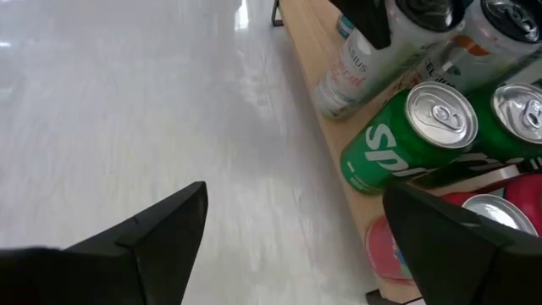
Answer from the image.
Q1. Suppose the planner flips the frame vertically. Which side, right or left, holds the red can @ (384, 255)?
A1. Right

Q2. With the picture turned half a revolution, where would the gripper lie relative to the red can @ (384, 255), left or right?
A2. Right

